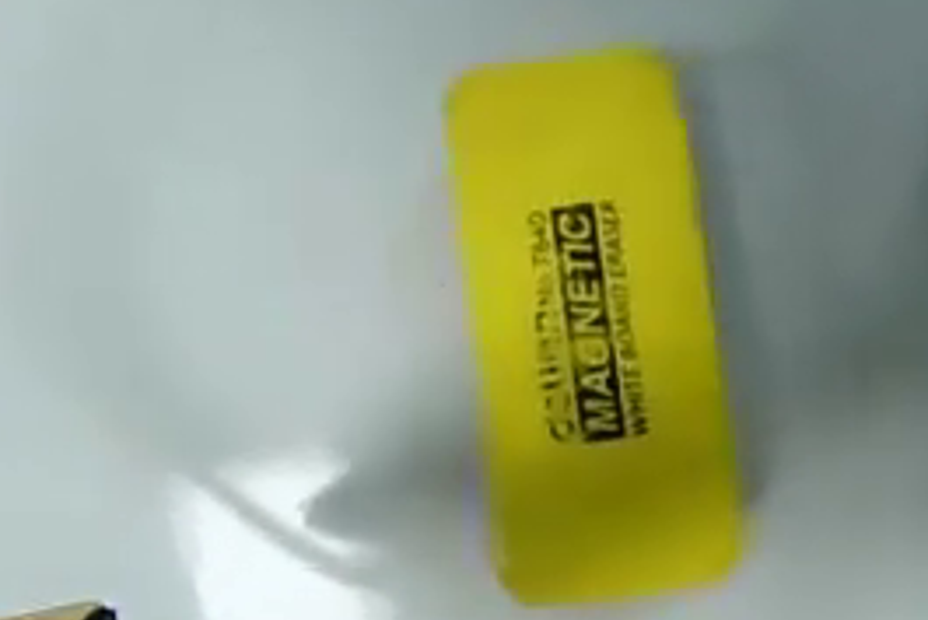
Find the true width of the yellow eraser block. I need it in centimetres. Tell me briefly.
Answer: Around 4.7 centimeters across.
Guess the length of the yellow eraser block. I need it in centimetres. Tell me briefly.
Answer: It's about 11.0 centimeters long.
